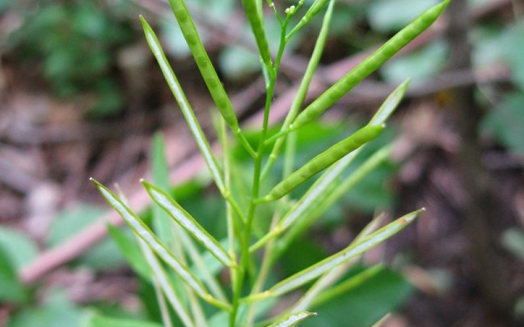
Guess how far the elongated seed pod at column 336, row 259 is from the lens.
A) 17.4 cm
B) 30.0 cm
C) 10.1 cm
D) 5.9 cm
C
